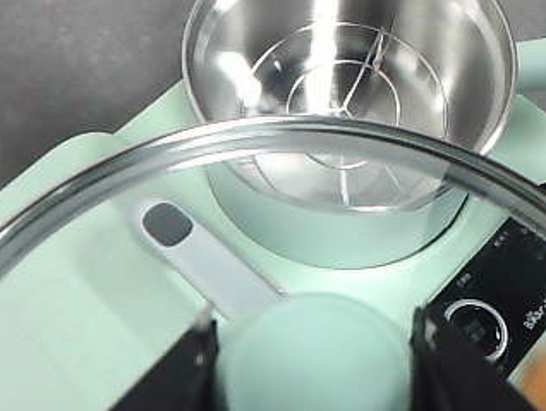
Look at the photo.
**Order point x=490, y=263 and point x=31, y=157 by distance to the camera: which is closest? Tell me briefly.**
Should be point x=490, y=263.

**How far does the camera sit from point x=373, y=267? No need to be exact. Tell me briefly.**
Roughly 0.40 m.

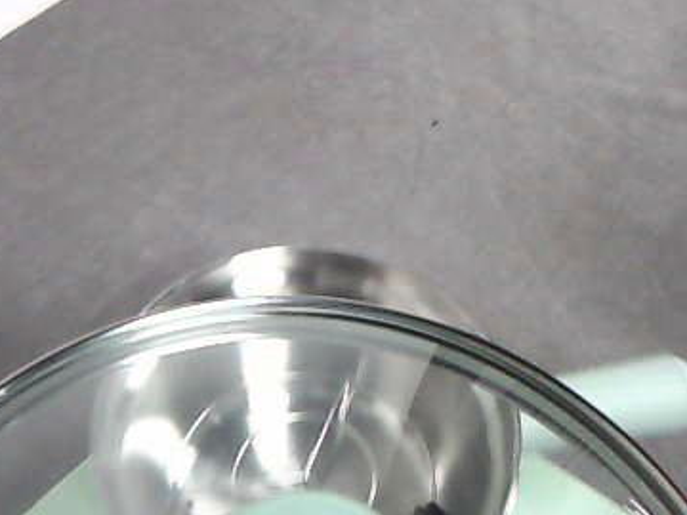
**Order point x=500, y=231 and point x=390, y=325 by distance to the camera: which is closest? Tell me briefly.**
Should be point x=390, y=325.

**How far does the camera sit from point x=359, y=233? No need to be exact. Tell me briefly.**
Roughly 0.55 m.

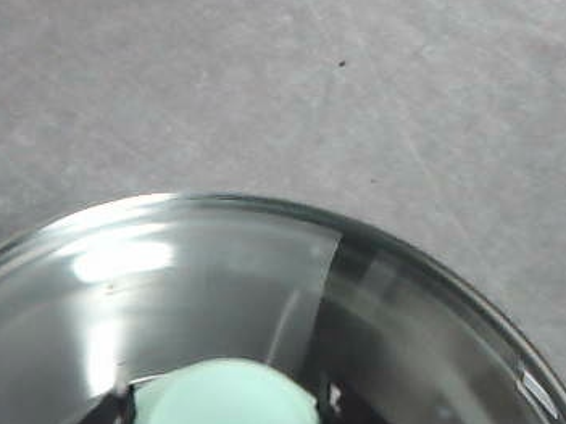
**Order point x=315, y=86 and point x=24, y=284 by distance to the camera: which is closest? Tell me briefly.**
Should be point x=24, y=284.

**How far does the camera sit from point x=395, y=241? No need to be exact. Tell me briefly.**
Roughly 0.19 m.

